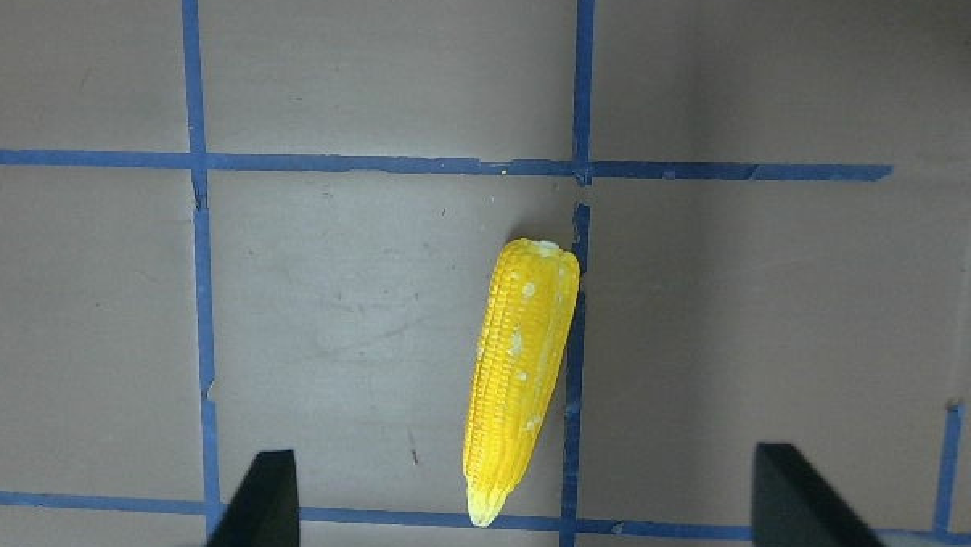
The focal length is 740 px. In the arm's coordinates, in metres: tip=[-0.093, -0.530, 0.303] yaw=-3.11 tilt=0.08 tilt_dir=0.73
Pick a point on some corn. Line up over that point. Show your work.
Corn: at (532, 290)
Going straight down, the gripper lands at: (509, 212)
Error right in the image: about 0.013 m
Error up in the image: about -0.037 m
Image right, in the arm's axes = (cos(yaw), sin(yaw)) = (cos(-3.11), sin(-3.11)) = (-1.000, -0.032)
Image up, in the arm's axes = (-sin(yaw), cos(yaw)) = (0.032, -1.000)
Move = error right * image right + error up * image up = 0.013 * (-1.000, -0.032) + (-0.037) * (0.032, -1.000) = (-0.014, 0.037) m
Target = tip + move = (-0.093, -0.530) + (-0.014, 0.037) = (-0.107, -0.493) m
Distance to move = sqrt((-0.014)^2 + 0.037^2) = 0.040 m
Lined up before the move (within 0.02 m)? 0.040 >= 0.02, so no
